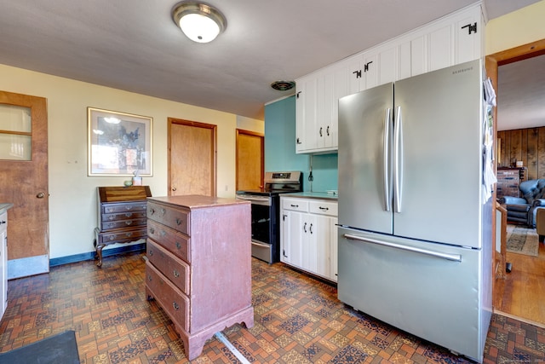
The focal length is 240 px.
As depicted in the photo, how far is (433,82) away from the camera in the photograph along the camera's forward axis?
5.09 ft

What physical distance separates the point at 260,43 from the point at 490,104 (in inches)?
76.9

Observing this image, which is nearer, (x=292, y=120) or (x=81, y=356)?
(x=81, y=356)

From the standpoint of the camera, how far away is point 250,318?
1.83 metres

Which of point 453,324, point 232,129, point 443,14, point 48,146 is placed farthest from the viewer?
point 232,129

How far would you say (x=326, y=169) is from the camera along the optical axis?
3406 mm

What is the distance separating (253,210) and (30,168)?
8.72 feet

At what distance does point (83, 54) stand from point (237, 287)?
9.20 ft

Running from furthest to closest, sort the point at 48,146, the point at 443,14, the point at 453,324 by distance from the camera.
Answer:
the point at 48,146 → the point at 443,14 → the point at 453,324

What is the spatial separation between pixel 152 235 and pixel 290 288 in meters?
1.44

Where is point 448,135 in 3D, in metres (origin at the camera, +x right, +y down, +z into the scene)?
(1.10, -0.29, 1.50)

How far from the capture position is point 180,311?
1.59 m

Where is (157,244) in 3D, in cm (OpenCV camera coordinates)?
(-93, 50, 195)

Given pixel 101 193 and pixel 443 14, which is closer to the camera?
pixel 443 14

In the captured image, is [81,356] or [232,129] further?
[232,129]

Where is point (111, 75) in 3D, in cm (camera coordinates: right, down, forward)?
(-203, -134, 303)

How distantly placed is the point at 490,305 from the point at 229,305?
6.61ft

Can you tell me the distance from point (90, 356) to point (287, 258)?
200 centimetres

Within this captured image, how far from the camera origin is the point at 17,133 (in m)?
2.79

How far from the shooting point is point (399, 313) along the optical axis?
172 centimetres

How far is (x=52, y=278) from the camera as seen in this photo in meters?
2.72

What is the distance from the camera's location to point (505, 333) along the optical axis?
5.71ft

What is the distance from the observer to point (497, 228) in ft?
8.98
